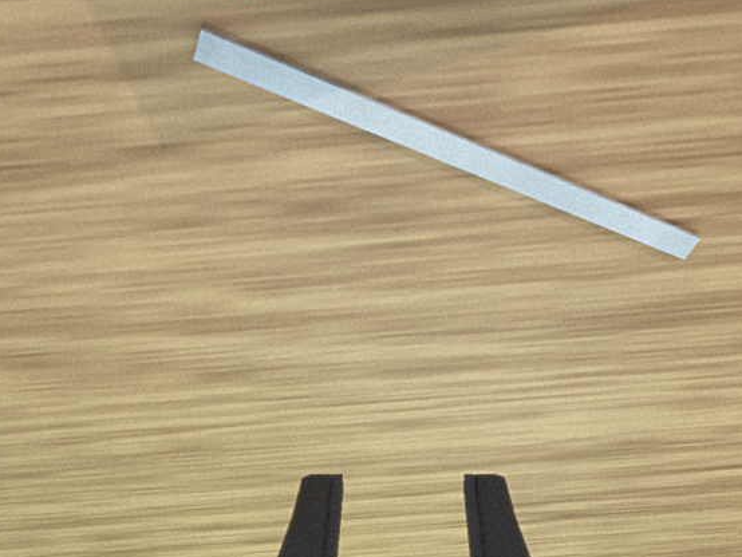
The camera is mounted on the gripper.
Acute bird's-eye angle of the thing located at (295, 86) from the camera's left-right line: 22°
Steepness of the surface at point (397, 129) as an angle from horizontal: 0°
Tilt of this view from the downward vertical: 32°
